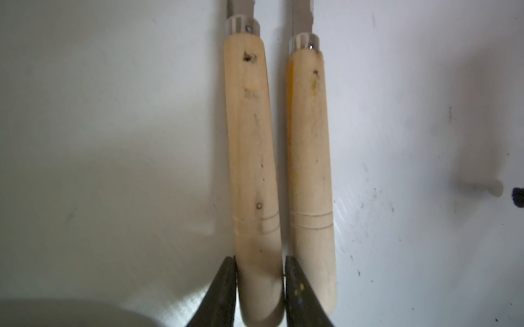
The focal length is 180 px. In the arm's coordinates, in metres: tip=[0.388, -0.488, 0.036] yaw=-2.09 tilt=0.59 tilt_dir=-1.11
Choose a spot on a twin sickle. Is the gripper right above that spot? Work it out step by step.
Twin sickle: at (307, 141)
Where the gripper would land: (262, 265)
Offset right in the image ≈ 0.021 m
Offset up in the image ≈ 0.060 m
Image right, in the arm's axes = (cos(yaw), sin(yaw)) = (cos(-2.09), sin(-2.09)) = (-0.496, -0.868)
Image up, in the arm's axes = (-sin(yaw), cos(yaw)) = (0.868, -0.496)
Move = offset right × image right + offset up × image up = 0.021 × (-0.496, -0.868) + 0.060 × (0.868, -0.496) = (0.042, -0.048) m
Goal = tip + move = (0.388, -0.488) + (0.042, -0.048) = (0.430, -0.536) m
Length of the move = √(0.042² + (-0.048)²) = 0.064 m
Lined up (within 0.02 m)? 0.064 ≥ 0.02, so no
